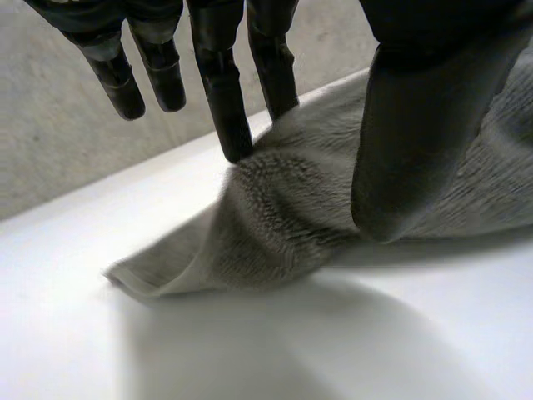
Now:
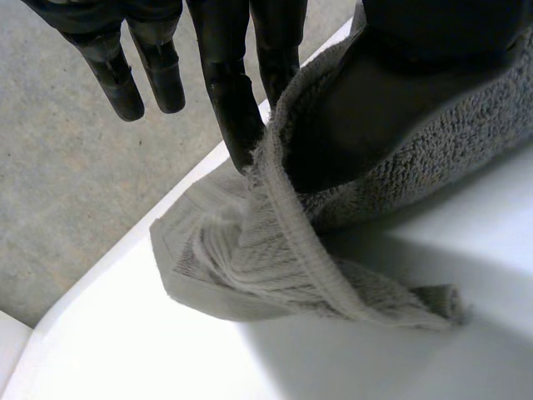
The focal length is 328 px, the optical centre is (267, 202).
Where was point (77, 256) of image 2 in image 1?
out of view
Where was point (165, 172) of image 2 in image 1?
[54, 178]
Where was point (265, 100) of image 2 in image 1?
[193, 140]
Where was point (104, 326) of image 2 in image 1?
out of view
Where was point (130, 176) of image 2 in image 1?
[8, 169]
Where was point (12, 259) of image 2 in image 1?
out of view
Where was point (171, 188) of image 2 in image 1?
[56, 198]
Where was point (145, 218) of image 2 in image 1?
[7, 222]
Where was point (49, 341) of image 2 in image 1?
out of view
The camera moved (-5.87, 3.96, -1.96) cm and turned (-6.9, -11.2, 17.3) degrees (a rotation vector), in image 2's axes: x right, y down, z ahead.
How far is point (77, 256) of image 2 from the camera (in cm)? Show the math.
Match in image 1: out of view, so can't triangulate
Depth by eye: about 58.4 cm
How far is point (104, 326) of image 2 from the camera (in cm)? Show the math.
Match in image 1: out of view, so can't triangulate
Depth by eye: about 34.7 cm
